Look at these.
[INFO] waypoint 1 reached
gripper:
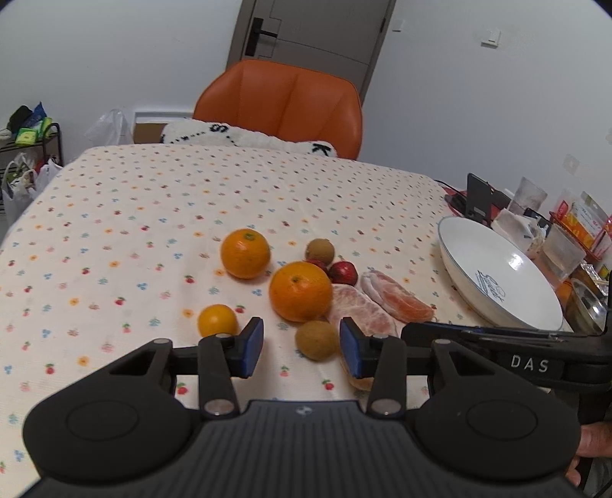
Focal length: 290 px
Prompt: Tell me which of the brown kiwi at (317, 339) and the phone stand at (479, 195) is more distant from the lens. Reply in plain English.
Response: Farther: the phone stand

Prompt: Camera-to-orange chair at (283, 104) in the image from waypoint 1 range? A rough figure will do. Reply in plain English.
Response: Somewhere near 74 cm.

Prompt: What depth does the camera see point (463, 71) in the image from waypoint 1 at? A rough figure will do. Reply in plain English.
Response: Looks like 91 cm.

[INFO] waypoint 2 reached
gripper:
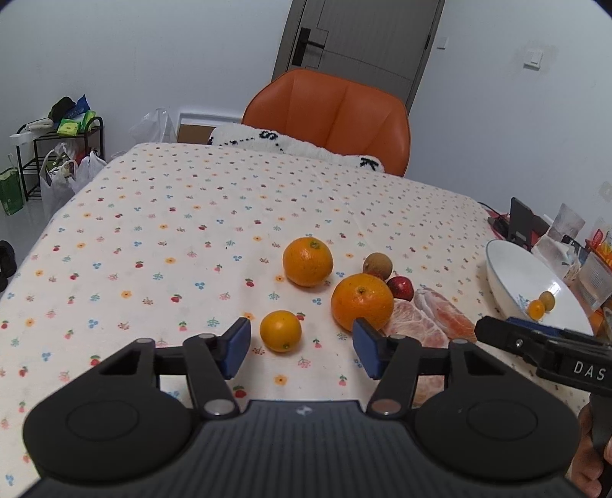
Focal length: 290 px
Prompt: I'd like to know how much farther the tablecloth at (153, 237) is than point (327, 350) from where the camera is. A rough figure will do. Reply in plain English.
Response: 4 cm, approximately.

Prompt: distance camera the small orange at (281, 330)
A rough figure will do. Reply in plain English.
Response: 16 cm from the camera.

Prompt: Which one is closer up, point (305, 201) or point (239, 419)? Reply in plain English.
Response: I'd say point (239, 419).

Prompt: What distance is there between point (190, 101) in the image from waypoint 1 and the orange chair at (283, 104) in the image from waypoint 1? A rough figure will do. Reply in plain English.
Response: Just about 94 cm.

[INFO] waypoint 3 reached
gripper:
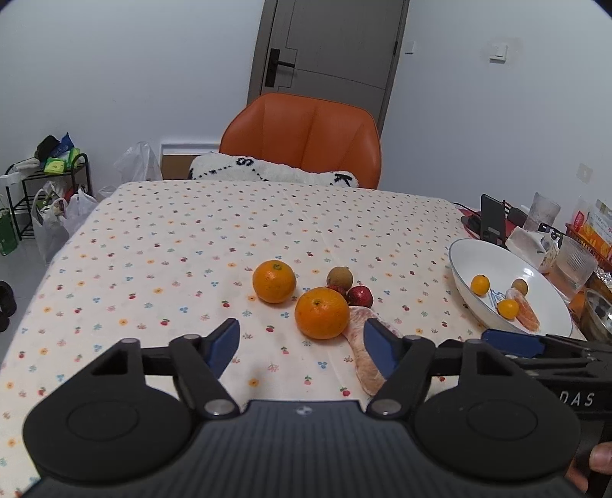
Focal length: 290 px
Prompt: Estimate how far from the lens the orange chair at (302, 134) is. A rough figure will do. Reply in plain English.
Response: Somewhere near 81 cm.

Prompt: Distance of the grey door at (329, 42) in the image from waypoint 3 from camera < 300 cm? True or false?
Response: True

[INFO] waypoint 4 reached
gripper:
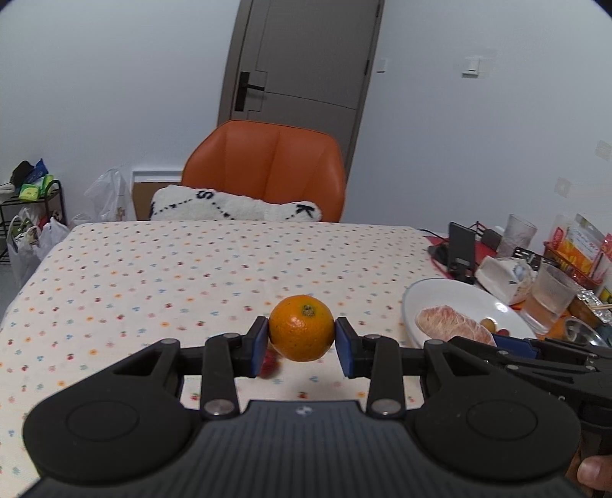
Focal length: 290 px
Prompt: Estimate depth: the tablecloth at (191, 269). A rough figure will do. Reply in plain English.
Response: 35 cm.

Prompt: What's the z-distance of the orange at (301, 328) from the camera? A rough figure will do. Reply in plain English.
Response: About 14 cm.

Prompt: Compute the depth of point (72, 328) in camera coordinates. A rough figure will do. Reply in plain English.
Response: Depth: 21 cm.

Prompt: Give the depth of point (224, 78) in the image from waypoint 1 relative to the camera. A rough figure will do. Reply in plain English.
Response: Close to 68 cm.

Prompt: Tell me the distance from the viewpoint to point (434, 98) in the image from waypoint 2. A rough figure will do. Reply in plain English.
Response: Depth: 134 cm.

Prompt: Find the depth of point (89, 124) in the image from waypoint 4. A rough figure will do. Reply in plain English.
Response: Depth: 114 cm.

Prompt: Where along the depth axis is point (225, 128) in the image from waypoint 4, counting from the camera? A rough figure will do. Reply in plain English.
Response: I'd estimate 78 cm.

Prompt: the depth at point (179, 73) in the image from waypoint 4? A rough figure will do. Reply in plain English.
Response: 122 cm from the camera.

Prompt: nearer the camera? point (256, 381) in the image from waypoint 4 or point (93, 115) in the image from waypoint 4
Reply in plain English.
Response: Looks like point (256, 381) in the image from waypoint 4.

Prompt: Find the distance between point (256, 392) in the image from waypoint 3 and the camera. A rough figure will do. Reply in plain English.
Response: Somewhere near 18 cm.

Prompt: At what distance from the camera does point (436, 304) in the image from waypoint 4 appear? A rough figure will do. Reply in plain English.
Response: It's roughly 34 cm from the lens.

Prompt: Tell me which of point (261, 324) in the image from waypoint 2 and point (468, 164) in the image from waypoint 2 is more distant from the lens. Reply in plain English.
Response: Point (468, 164) in the image from waypoint 2 is further away.

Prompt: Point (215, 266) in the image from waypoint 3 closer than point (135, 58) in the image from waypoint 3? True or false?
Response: True

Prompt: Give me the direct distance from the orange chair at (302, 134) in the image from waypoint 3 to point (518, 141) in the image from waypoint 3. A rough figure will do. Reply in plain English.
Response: Roughly 82 cm.

